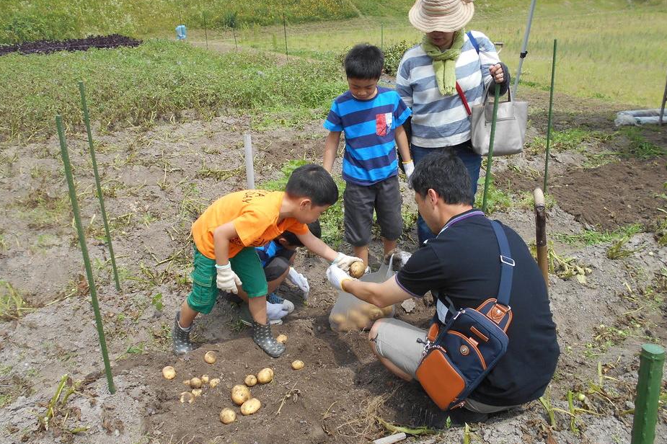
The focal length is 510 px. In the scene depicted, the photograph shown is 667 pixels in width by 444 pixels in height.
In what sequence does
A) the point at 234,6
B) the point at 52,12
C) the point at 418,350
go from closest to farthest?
the point at 418,350 → the point at 52,12 → the point at 234,6

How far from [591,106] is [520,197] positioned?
4.64 meters

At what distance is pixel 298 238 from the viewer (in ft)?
10.0

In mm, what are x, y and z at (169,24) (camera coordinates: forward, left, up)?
(20880, 6775, 8159)

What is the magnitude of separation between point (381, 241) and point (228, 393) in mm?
1982

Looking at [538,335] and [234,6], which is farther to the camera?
[234,6]

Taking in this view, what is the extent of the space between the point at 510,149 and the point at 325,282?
1.59 meters

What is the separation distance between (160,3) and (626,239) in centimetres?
2289

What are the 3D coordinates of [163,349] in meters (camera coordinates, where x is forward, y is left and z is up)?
(3.11, 1.03, -0.78)

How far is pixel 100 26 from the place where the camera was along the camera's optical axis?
19.6 metres

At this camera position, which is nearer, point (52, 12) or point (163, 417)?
point (163, 417)

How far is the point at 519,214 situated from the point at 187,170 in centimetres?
325

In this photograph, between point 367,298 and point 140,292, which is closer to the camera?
point 367,298

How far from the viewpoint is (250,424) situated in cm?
247

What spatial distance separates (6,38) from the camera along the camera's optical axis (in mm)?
16198

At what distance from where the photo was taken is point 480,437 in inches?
84.9

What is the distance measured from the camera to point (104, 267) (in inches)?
148

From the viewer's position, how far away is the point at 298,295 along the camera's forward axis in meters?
3.63

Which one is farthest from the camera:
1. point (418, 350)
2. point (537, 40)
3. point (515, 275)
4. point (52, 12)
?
point (52, 12)

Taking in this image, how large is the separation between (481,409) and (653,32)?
1747 centimetres

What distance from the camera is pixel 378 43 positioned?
14.5 meters

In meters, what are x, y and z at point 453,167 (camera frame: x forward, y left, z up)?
(2.29, -0.54, 0.25)

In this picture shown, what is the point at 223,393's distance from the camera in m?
2.63
